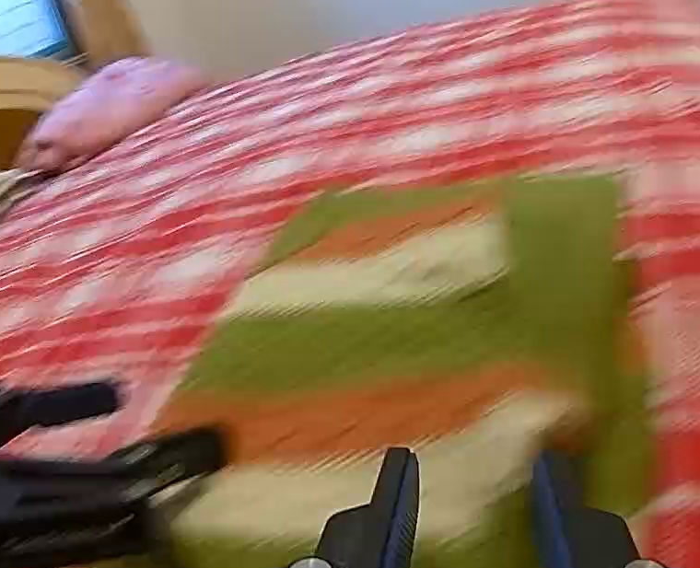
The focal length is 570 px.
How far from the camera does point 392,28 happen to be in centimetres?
216.3

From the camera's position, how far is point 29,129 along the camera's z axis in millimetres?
1659

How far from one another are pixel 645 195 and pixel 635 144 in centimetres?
8.6

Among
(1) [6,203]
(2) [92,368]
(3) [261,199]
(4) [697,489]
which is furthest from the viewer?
(1) [6,203]

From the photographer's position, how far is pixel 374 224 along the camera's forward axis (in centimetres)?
31.1

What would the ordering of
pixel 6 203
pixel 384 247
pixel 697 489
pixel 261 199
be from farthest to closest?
pixel 6 203 → pixel 261 199 → pixel 384 247 → pixel 697 489

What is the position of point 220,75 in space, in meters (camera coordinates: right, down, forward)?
(-0.642, -0.970, 2.509)

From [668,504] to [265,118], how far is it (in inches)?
33.43

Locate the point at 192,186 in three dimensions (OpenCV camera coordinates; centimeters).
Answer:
(-19.9, -12.1, 68.4)

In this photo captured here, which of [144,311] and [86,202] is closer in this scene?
[144,311]

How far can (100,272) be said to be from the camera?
1.890 feet

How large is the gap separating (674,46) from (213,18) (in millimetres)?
2258

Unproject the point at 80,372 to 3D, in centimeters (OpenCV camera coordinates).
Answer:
(-21.4, 6.4, 40.4)

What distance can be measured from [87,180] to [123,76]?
71.7 centimetres

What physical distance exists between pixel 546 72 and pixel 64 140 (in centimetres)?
129.7

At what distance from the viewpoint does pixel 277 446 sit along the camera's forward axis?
20.0 cm

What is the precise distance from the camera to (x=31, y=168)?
1.416 m

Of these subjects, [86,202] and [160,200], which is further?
[86,202]

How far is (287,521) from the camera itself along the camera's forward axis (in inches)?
6.52

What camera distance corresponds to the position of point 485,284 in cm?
22.6

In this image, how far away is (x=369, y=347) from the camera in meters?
0.227

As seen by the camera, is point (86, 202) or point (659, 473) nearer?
point (659, 473)

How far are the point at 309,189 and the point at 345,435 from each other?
36.7cm
